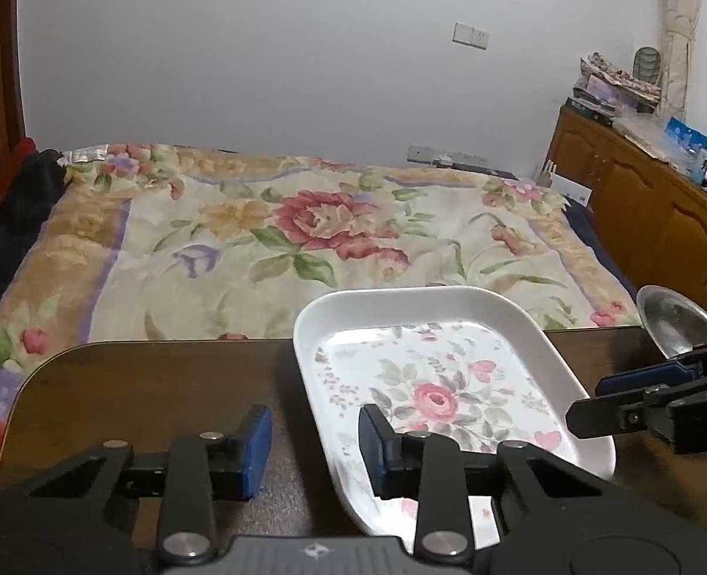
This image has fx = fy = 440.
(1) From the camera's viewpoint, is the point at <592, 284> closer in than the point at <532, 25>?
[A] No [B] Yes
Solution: B
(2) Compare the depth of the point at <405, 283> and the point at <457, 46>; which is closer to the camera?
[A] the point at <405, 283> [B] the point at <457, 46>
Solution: A
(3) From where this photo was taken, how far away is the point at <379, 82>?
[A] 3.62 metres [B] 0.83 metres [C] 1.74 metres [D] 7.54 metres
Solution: C
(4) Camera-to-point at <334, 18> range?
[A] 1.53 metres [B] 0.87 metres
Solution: A
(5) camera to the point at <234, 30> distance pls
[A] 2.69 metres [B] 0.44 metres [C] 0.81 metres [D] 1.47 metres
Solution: D
